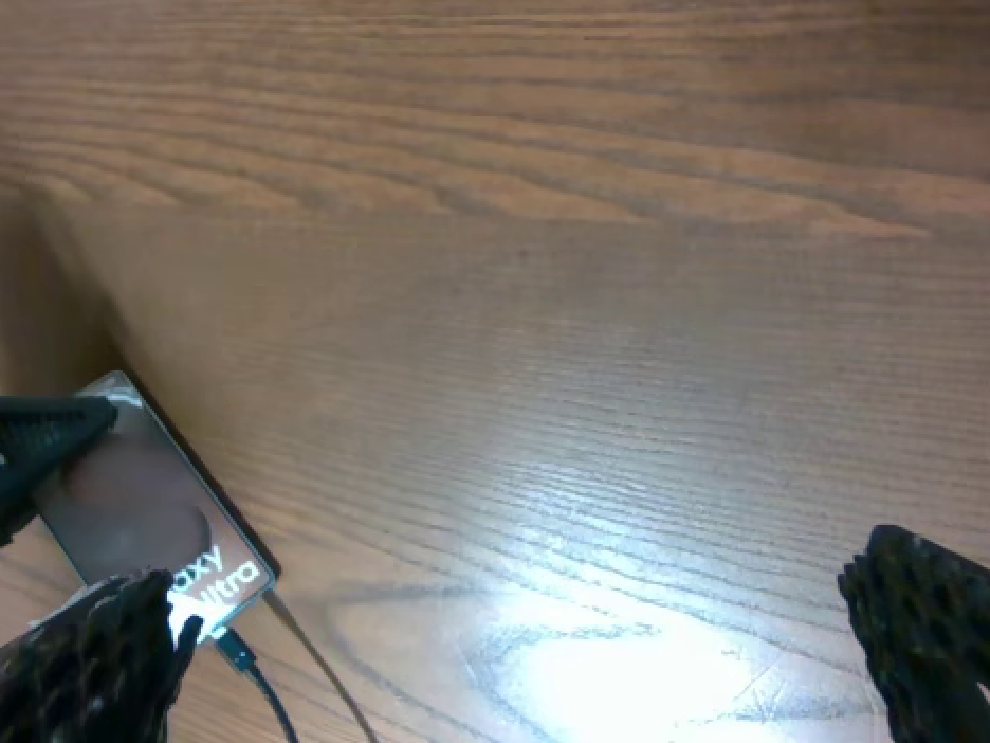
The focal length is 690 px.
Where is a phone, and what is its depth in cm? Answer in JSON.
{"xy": [138, 509], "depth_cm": 38.9}
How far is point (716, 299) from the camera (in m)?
0.29
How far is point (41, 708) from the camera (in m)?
0.07
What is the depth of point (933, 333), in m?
0.26
